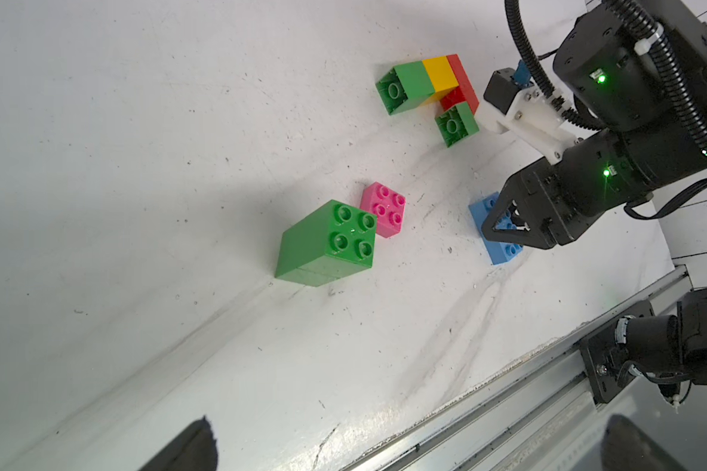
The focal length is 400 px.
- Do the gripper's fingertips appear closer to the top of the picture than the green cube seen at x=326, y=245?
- no
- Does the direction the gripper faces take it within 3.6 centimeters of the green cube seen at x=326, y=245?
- no
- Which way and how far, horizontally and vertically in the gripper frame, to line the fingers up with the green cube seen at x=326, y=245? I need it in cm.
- left 3.6 centimeters / down 3.0 centimeters
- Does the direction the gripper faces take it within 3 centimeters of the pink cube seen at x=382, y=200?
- no
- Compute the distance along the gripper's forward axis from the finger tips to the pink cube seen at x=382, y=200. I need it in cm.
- 22.8 centimeters
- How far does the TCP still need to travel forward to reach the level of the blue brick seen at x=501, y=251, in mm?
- 282 millimeters
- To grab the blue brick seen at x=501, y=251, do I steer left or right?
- right
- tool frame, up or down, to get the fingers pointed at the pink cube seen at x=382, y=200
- down
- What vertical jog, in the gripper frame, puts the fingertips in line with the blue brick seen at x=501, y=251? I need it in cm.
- down 13.3 centimeters
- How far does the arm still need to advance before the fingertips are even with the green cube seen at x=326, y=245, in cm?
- 12.6 centimeters
